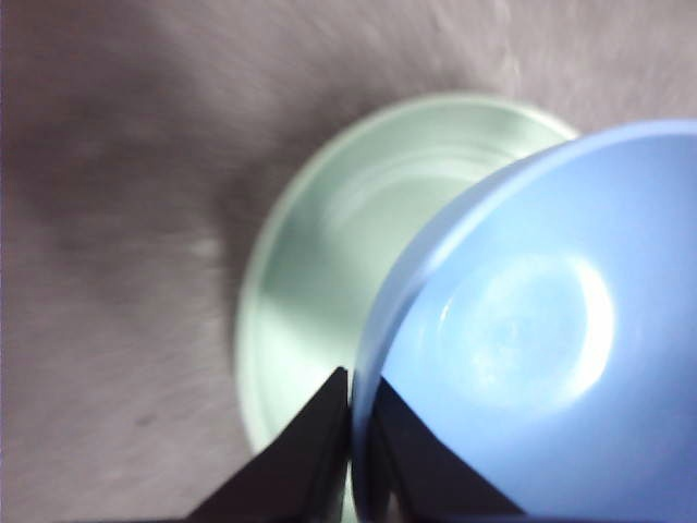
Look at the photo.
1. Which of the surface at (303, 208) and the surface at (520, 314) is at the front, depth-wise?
The surface at (520, 314)
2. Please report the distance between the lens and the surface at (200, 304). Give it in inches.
Roughly 7.8 inches
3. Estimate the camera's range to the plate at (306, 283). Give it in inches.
Roughly 8.0 inches
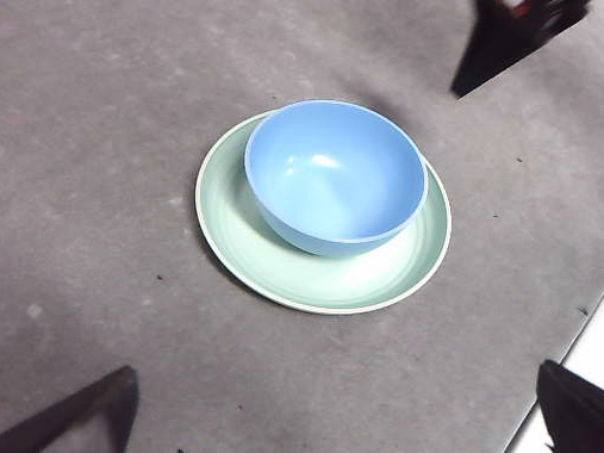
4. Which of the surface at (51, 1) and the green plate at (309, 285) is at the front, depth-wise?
The green plate at (309, 285)
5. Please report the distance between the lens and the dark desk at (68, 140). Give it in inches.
Roughly 17.9 inches
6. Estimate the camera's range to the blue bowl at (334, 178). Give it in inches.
Roughly 18.0 inches
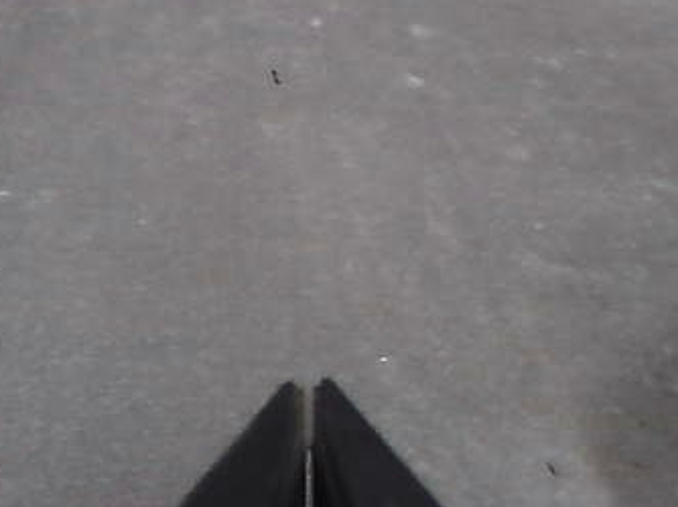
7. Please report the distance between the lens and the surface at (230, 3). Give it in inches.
Roughly 21.3 inches
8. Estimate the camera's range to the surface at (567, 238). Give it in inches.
Roughly 15.5 inches
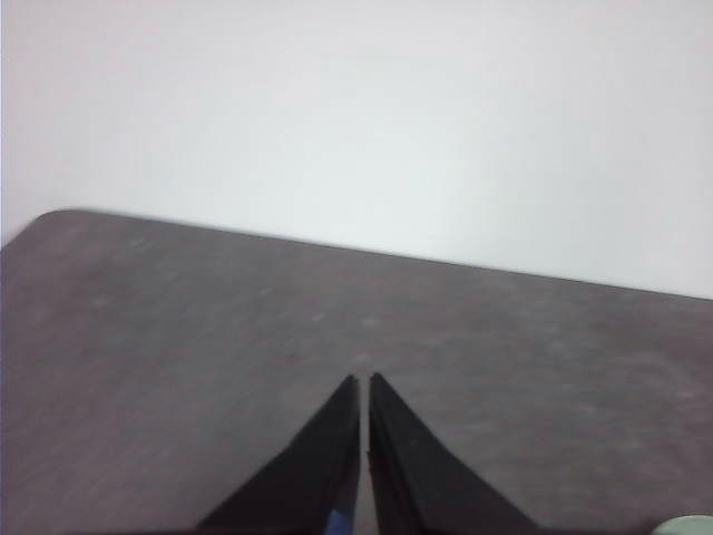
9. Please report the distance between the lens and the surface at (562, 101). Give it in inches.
Roughly 27.8 inches
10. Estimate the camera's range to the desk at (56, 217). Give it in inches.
Roughly 26.4 inches
